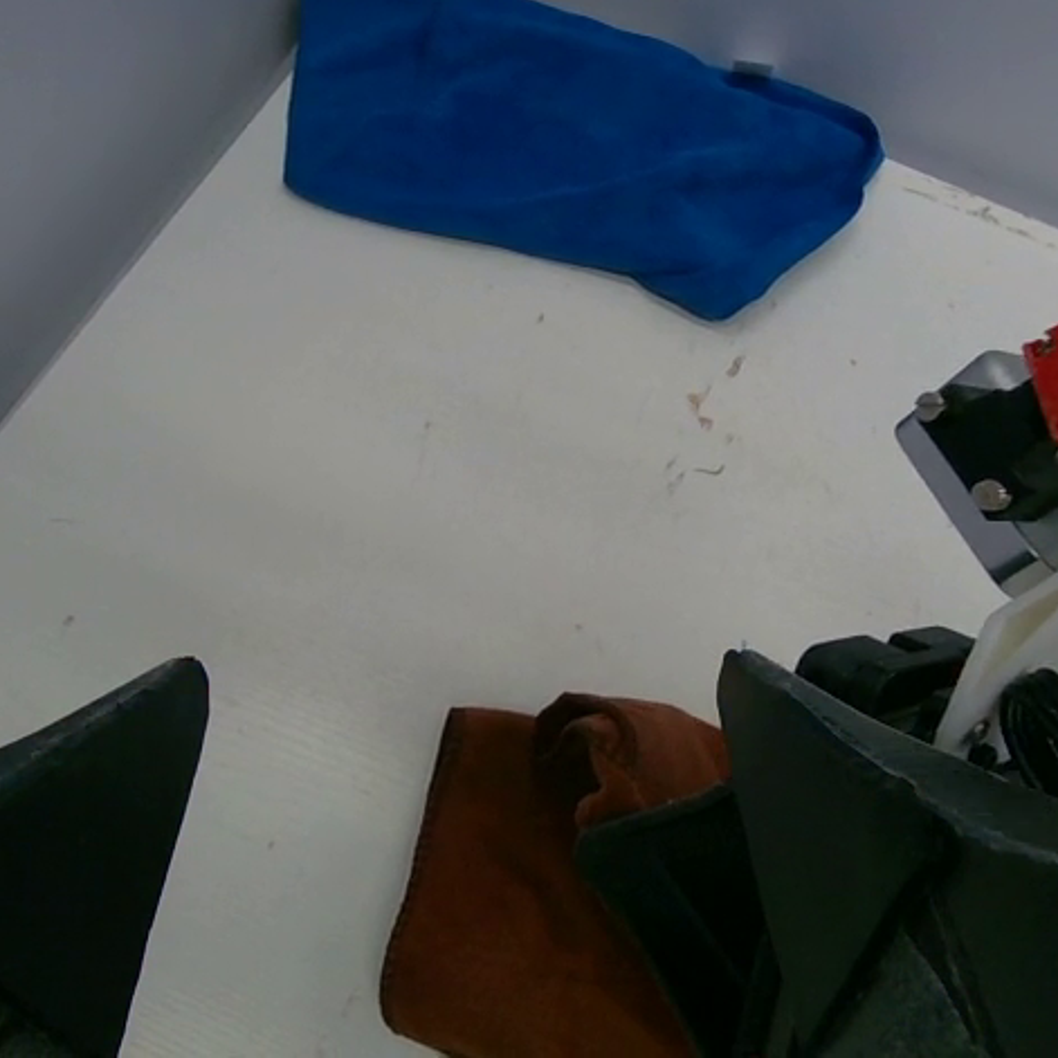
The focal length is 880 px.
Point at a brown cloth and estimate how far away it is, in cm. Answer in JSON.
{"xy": [511, 962], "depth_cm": 33.1}
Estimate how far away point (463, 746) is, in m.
0.37
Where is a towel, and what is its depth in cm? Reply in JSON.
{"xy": [477, 113], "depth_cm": 49.9}
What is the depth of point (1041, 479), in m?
0.14
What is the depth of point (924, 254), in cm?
51.9
